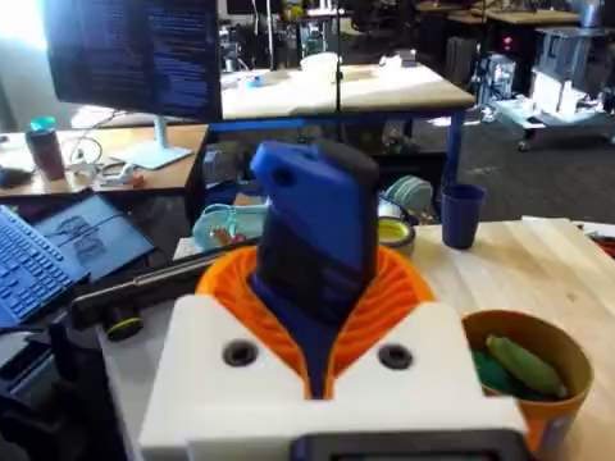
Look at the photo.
In the real scene, pixel x=595, y=325 and pixel x=547, y=191 are separated by 268.5cm, point to point.
The camera is separated from pixel x=528, y=126 by 381.6cm.
Pixel x=117, y=351 has a depth from the camera of 27.1cm.
From pixel x=538, y=332 to pixel x=563, y=433 it is 11.3cm.
